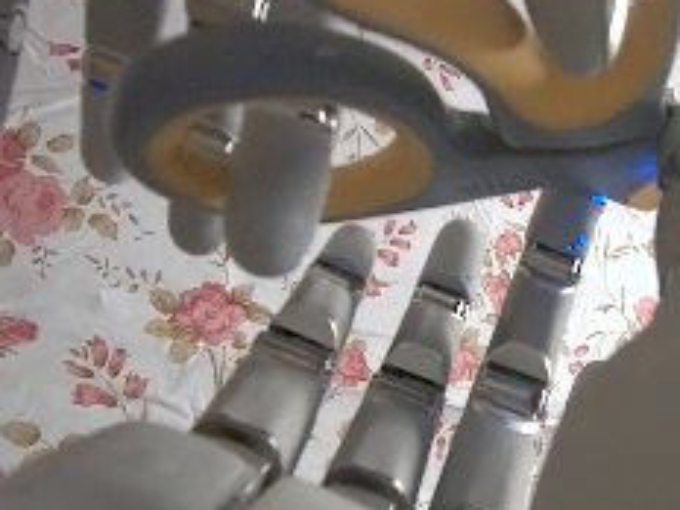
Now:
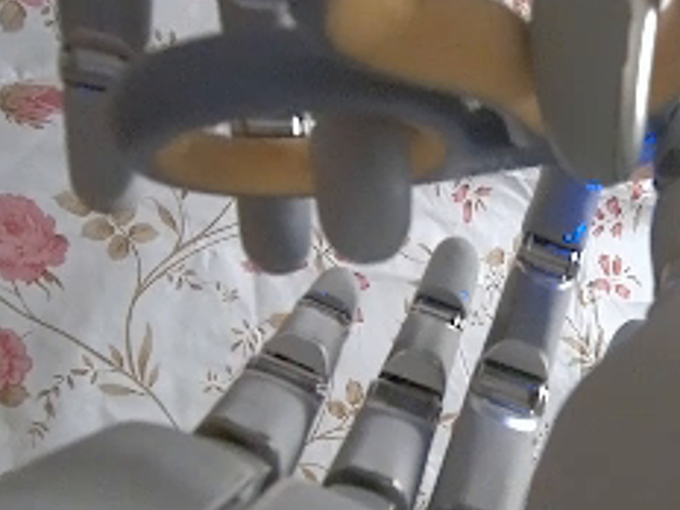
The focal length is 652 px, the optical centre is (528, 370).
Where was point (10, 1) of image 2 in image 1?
[3, 240]
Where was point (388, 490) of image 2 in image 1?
on the gripper
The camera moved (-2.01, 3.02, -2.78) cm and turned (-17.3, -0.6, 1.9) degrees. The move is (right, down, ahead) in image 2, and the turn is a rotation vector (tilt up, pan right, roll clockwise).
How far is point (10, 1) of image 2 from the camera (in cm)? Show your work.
In image 1: (3, 240)
Lens distortion: small, but non-square pixels can throw off triangulation
Depth by eye ≈ 51.0 cm
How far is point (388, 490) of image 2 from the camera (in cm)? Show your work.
In image 1: it moves with the camera, so can't triangulate
Depth by eye ≈ 11.4 cm
